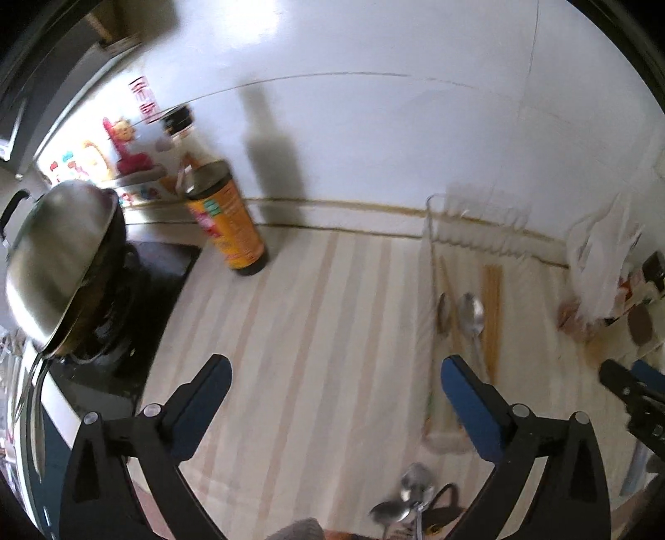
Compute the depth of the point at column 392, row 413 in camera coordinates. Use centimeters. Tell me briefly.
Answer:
About 24.6 cm from the camera.
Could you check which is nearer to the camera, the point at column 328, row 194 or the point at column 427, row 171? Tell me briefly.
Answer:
Should be the point at column 427, row 171.
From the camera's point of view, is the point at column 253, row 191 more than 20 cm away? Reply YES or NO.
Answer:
YES
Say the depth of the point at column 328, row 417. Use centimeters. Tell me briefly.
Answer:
The camera is 25.0 cm from the point at column 328, row 417.
